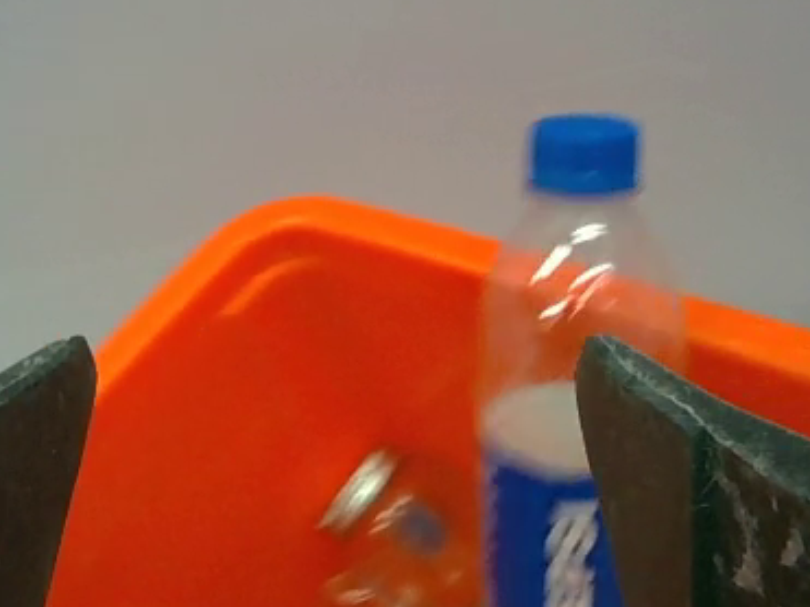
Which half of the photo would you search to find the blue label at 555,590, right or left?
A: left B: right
B

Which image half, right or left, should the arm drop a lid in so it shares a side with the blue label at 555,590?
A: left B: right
B

